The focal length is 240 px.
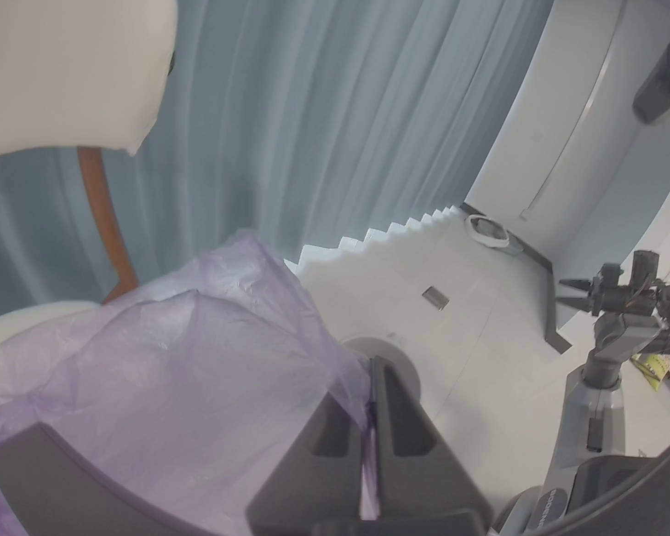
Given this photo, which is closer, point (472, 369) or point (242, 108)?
point (242, 108)

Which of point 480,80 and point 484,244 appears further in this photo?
point 484,244

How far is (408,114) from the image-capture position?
0.78m

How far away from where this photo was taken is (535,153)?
4.532 ft

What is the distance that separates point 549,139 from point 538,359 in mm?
1685

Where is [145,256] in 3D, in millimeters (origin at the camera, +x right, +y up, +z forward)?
(-488, 18, 529)

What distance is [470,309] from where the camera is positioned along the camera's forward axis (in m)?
1.09

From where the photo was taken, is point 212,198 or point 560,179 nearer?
point 212,198

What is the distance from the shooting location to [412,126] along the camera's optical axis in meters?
0.85

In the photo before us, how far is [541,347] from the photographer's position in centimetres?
96.2

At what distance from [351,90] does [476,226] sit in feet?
5.84

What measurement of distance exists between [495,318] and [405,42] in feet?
4.23

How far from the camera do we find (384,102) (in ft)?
2.13

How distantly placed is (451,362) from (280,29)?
1.15 m

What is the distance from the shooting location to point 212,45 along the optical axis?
28.8 cm

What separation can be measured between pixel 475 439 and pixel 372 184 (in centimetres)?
102.3

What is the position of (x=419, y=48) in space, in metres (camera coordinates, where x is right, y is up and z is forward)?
(0.272, 0.748, 0.573)

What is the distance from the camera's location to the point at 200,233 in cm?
60.7

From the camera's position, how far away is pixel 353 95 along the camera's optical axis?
626 mm

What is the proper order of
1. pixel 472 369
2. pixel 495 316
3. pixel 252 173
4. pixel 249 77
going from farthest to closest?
pixel 495 316 → pixel 472 369 → pixel 252 173 → pixel 249 77

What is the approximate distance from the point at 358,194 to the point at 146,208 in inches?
29.44

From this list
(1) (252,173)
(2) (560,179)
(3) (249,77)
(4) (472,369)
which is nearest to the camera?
(3) (249,77)

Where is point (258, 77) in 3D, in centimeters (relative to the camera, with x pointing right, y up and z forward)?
(-17.3, 39.0, 39.6)
